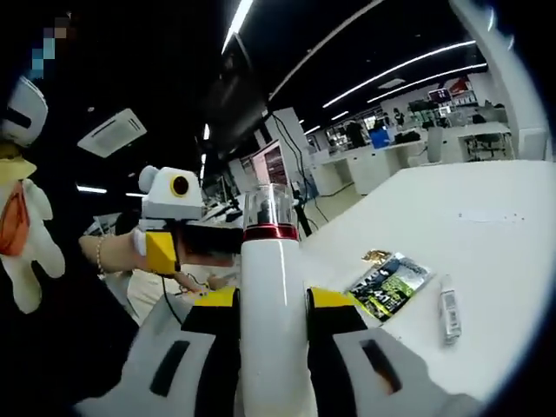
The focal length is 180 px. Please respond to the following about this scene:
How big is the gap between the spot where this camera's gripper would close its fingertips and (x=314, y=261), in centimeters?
40.1

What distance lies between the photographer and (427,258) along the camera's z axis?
0.28 metres

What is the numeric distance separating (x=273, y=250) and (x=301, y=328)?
4.7cm

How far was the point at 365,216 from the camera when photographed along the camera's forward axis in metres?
0.62

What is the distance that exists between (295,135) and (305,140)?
30.7cm

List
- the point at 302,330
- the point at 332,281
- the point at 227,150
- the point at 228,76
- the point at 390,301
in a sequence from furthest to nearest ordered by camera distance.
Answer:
the point at 227,150 → the point at 228,76 → the point at 332,281 → the point at 390,301 → the point at 302,330

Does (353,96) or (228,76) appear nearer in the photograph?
(228,76)

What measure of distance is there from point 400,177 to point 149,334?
3.777 ft

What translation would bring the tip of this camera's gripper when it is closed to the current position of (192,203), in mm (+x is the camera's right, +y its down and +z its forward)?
(-116, -62, 87)

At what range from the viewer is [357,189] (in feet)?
9.76

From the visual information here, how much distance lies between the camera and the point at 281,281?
92mm

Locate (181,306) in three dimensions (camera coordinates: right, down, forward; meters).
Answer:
(-0.191, 0.196, 0.297)

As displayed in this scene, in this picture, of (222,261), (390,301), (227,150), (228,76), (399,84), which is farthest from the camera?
(399,84)

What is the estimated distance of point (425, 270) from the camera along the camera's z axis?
25.7 cm

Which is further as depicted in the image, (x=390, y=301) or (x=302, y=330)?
(x=390, y=301)

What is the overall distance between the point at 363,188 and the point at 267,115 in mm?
2785

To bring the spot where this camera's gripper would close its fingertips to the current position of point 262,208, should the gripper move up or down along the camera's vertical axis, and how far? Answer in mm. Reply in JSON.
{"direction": "up", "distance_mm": 56}

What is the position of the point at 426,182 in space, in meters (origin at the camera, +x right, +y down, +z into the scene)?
(0.669, -0.117, 0.607)

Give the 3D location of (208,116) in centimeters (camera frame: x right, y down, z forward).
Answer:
(-37.8, -51.8, 88.6)

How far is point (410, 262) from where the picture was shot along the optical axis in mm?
300

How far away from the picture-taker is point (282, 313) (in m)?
0.08

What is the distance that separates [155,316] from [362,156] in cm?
301.9

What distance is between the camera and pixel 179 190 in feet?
0.66

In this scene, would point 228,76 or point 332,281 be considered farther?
point 228,76

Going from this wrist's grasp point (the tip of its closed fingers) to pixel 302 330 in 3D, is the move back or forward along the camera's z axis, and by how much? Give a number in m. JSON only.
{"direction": "back", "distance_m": 0.045}

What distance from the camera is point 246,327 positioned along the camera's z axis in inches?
3.19

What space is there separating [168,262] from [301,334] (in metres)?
0.10
